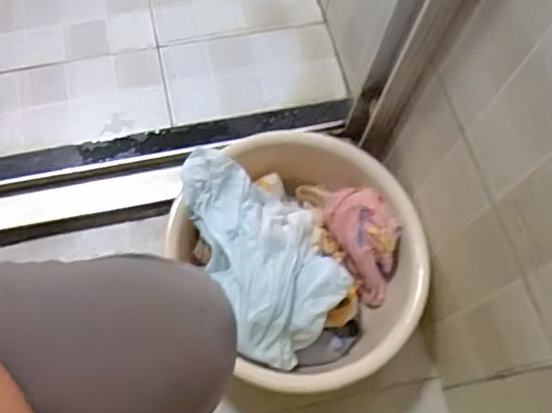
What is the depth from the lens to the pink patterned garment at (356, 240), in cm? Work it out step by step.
Edge pixels: (330, 195), (382, 303)
Physical span across the line of sight ≈ 15.9 cm
Apparent span = √((382 - 330)² + (303 - 195)²) = 120 px
Focal length ≈ 580 px
Distance from the camera = focal length · physical span / apparent span = 580 · 15.9 / 120 = 76.8 cm
